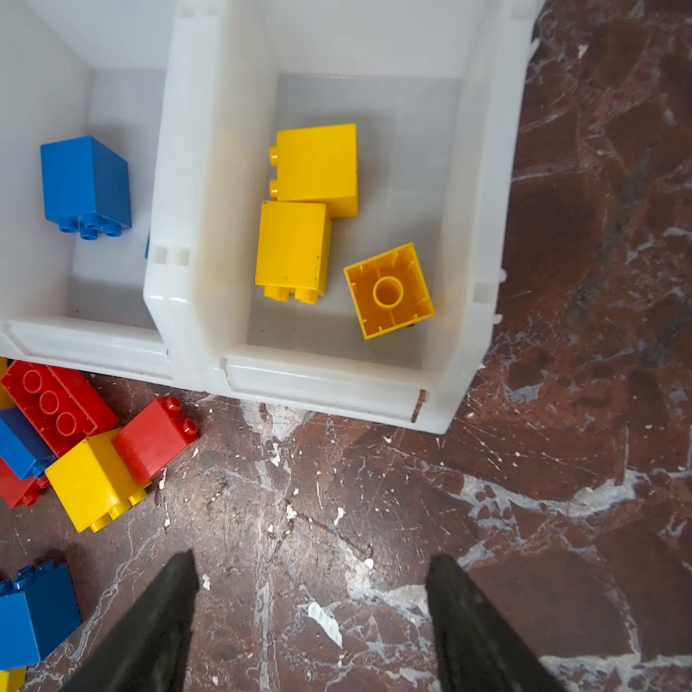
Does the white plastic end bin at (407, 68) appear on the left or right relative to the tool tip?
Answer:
right
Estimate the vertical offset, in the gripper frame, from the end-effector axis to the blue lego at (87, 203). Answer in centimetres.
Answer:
up by 5.8
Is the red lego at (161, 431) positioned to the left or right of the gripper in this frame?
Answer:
left
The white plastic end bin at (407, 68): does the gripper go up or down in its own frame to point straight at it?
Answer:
up
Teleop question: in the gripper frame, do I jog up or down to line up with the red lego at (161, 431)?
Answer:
down
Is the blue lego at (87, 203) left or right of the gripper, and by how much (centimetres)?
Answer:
left by 11.4
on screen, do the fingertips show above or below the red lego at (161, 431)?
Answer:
below
